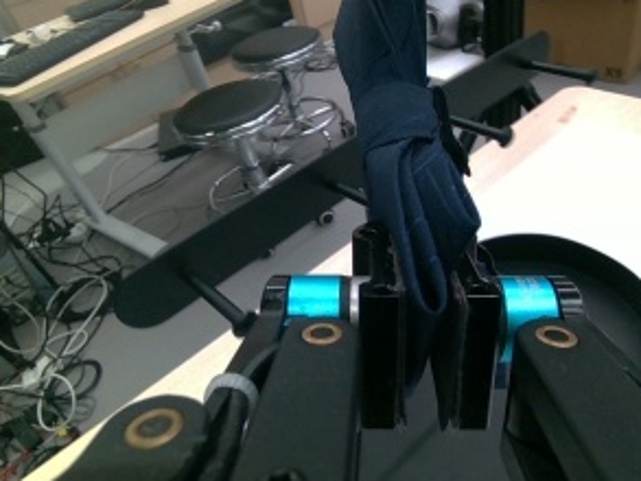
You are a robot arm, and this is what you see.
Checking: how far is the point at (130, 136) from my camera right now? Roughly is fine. 236 cm.
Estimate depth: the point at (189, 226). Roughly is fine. 167 cm.
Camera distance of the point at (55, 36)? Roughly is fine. 131 cm.
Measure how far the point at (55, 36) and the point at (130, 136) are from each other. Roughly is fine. 107 cm.
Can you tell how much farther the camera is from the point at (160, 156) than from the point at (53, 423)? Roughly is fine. 89 cm.
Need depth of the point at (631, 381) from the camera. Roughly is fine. 6 cm.
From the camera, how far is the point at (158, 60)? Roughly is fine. 170 cm.
